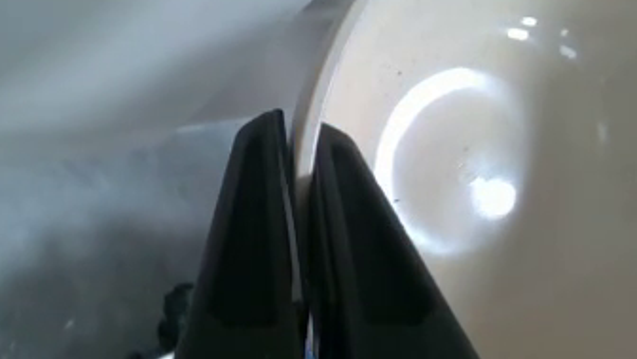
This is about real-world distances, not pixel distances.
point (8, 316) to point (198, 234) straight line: 25.3 cm
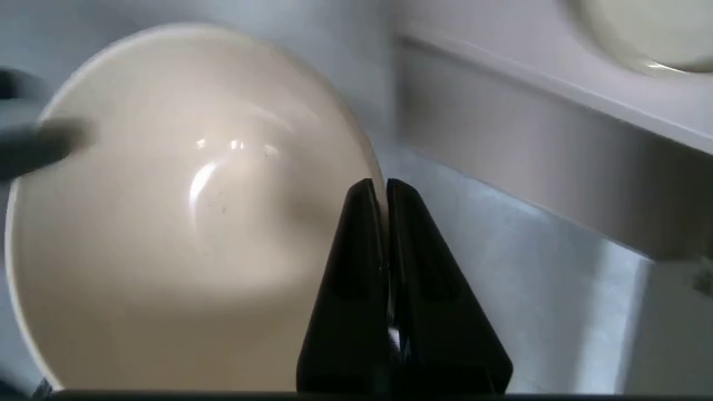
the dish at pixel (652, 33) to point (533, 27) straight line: 7.8 cm
